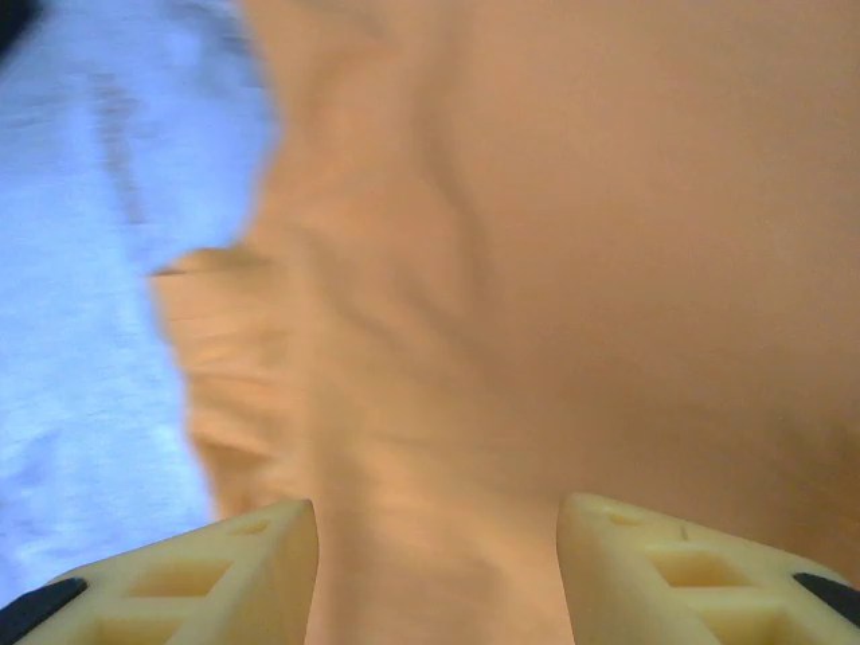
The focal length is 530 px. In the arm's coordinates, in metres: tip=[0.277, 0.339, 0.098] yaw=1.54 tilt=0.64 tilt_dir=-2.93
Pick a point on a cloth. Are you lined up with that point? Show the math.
Cloth: pixel (139, 131)
Going straight down, the gripper lands at: (480, 472)
Error right in the picture: about -0.135 m
Error up in the picture: about 0.137 m
Picture right, in the arm's axes = (cos(yaw), sin(yaw)) = (cos(1.54), sin(1.54)) = (0.031, 1.000)
Picture up, in the arm's axes = (-sin(yaw), cos(yaw)) = (-1.000, 0.031)
Move = error right * picture right + error up * picture up = -0.135 * (0.031, 1.000) + 0.137 * (-1.000, 0.031) = (-0.141, -0.131) m
Target = tip + move = (0.277, 0.339) + (-0.141, -0.131) = (0.136, 0.208) m
Length of the move = sqrt((-0.141)^2 + (-0.131)^2) = 0.192 m
Lined up (within 0.02 m)? 0.192 >= 0.02, so no
